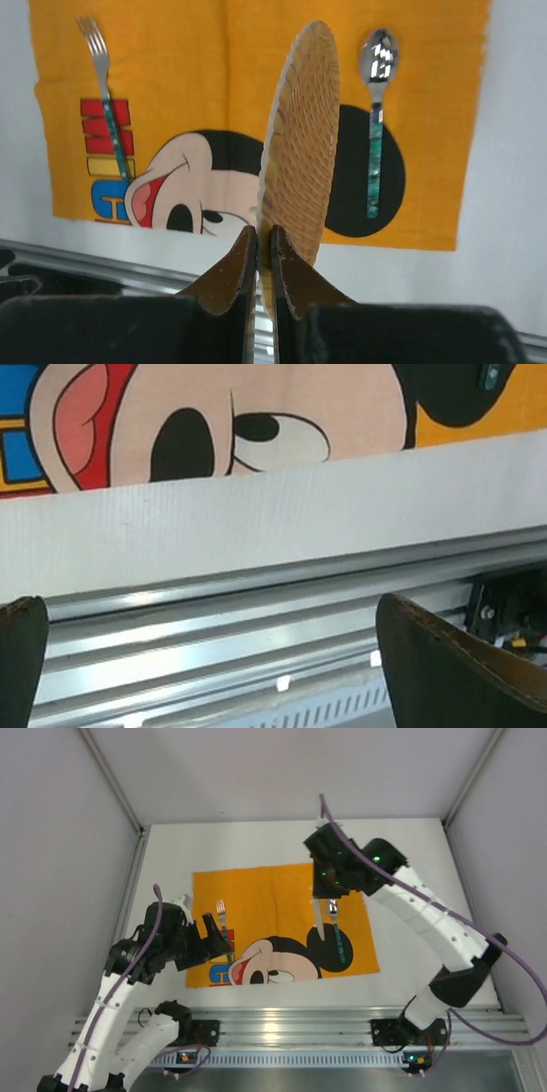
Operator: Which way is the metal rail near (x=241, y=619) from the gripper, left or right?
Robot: right
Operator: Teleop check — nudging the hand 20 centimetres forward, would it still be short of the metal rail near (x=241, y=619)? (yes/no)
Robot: no
